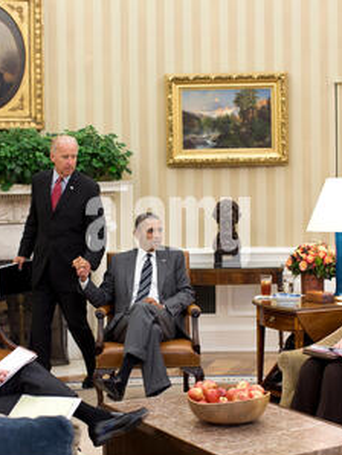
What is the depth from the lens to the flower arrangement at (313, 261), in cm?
593.0
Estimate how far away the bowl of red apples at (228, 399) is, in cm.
380.1
